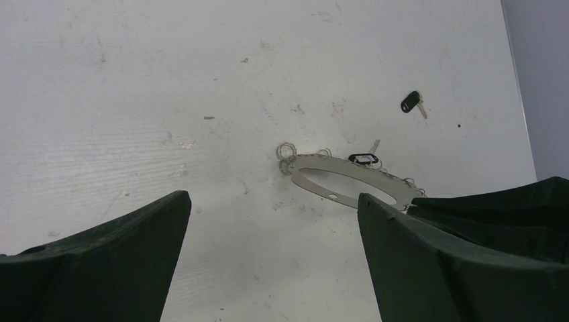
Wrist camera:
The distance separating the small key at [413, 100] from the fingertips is 17.3 inches.
